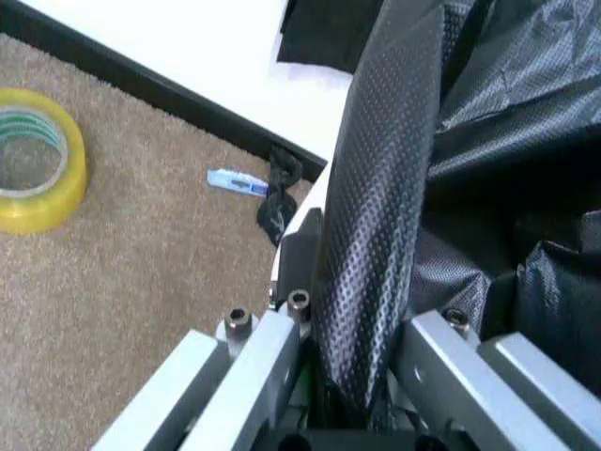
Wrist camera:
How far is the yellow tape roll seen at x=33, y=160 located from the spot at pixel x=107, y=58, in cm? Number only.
13.8
